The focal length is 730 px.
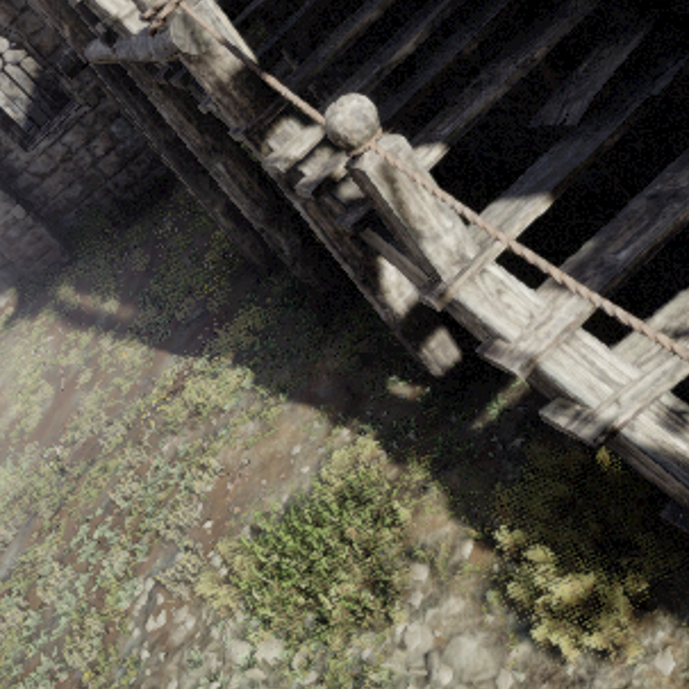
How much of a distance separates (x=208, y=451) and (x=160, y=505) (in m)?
0.78

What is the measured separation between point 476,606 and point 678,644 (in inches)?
47.0

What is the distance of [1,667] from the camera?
7.86 metres

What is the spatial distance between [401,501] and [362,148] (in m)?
3.16

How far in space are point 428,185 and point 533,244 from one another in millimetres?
3291

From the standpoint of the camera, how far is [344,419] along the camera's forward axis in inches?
281

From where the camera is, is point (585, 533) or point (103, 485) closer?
point (585, 533)

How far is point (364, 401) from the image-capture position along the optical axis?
7199mm

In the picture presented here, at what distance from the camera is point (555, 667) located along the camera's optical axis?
4.67 m

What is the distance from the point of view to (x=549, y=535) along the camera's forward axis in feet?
16.2

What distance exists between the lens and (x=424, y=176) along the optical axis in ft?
13.1

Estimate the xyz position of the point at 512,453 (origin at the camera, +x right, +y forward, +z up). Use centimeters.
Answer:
(118, 581, -76)

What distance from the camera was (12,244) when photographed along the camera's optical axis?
1618 centimetres

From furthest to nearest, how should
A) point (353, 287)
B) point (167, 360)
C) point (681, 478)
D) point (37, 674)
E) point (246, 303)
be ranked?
point (167, 360) → point (246, 303) → point (353, 287) → point (37, 674) → point (681, 478)

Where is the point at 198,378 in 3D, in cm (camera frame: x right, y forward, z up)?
(-189, 928, -42)

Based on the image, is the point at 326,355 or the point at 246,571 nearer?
the point at 246,571

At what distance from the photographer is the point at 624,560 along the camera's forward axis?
15.1ft

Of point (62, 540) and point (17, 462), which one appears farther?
point (17, 462)

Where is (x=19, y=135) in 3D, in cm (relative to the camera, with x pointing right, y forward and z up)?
(-738, 1515, 474)

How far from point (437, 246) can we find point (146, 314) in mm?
9506

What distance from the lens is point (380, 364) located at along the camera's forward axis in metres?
7.42

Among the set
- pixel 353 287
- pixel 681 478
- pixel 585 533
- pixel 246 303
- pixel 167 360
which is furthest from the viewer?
pixel 167 360

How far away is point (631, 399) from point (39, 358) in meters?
13.3
